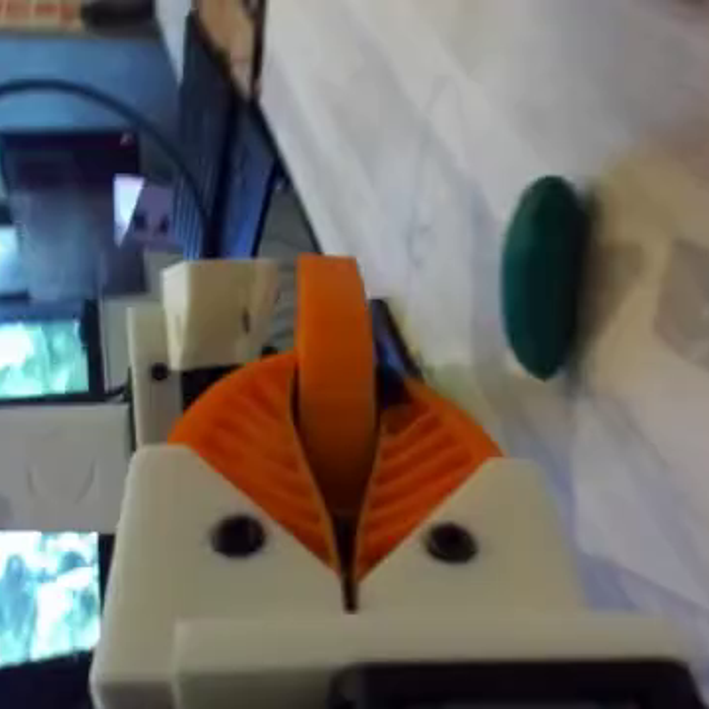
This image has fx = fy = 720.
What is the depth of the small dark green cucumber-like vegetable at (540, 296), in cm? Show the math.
Physical size ≈ 8.9 cm
Opposite edges: (534, 376), (551, 176)
Size in the image = sqrt((551 - 534)^2 + (376 - 176)^2) = 201 px
Depth = focal length * physical size / size in the image = 720 * 8.9 / 201 = 31.9 cm
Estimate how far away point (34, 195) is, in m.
1.91
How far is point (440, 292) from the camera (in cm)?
46.0
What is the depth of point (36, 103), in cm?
279.2
